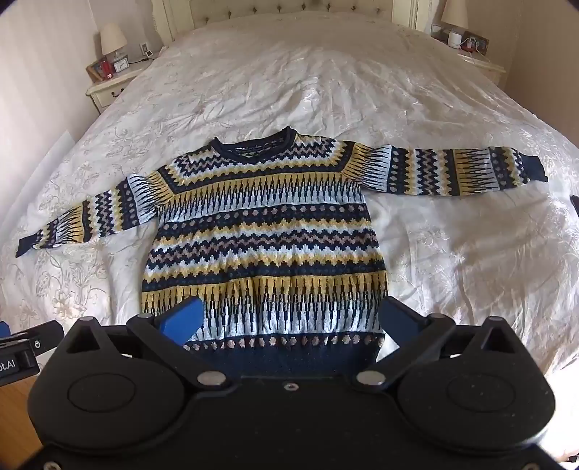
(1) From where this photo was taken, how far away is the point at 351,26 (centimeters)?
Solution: 110.5
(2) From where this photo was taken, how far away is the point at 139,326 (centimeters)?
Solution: 7.9
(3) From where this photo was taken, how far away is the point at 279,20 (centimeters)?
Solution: 114.3
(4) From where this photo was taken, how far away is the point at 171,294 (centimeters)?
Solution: 37.4
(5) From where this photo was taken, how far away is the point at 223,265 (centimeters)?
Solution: 40.9
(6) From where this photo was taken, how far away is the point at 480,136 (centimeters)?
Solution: 46.0
